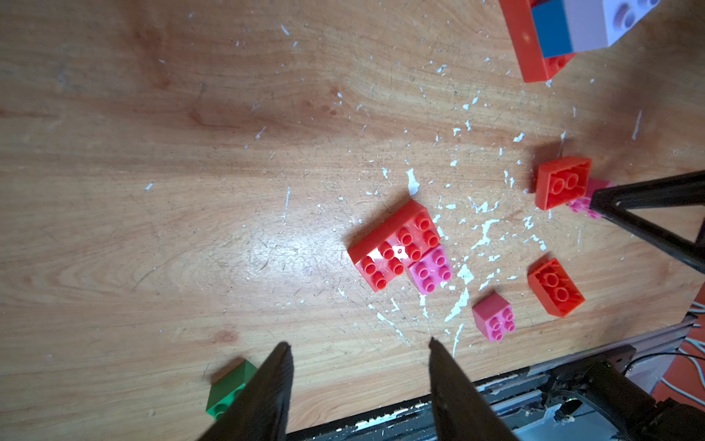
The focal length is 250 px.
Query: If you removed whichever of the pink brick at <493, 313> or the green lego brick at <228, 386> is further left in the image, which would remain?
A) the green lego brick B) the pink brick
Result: B)
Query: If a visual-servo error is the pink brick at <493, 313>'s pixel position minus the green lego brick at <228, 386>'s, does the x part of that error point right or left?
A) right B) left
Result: A)
